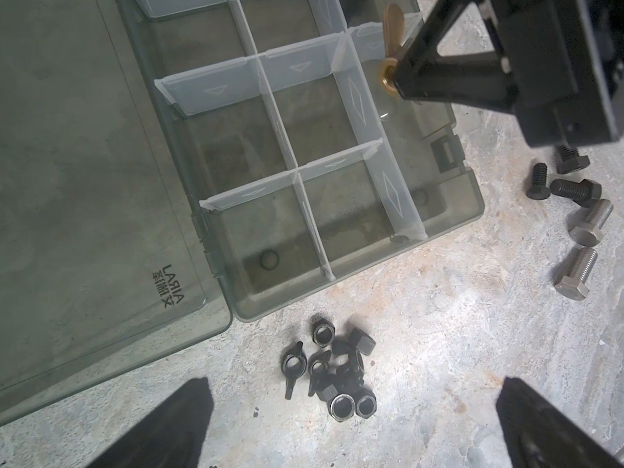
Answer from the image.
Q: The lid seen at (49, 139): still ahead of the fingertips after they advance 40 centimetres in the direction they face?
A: no
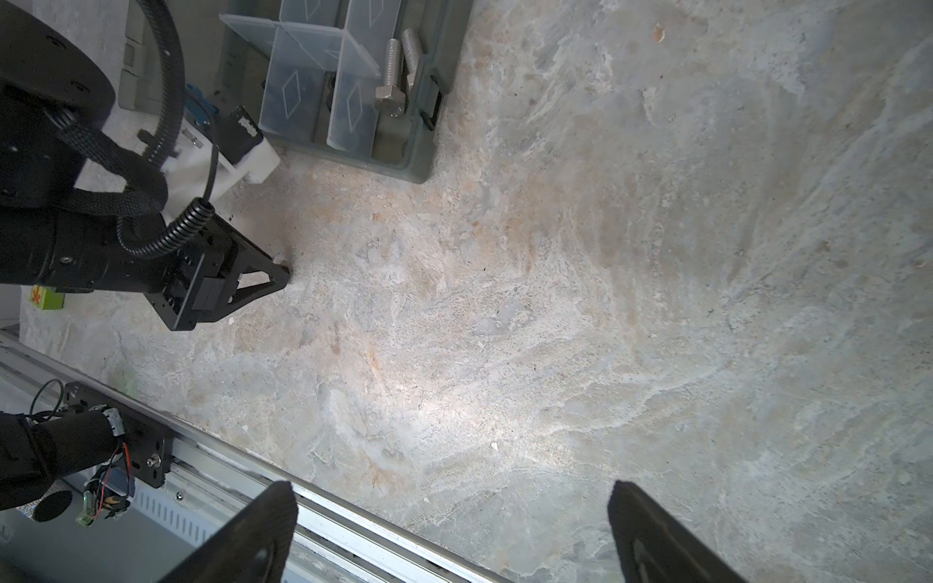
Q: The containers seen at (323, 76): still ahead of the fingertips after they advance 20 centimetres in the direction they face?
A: yes
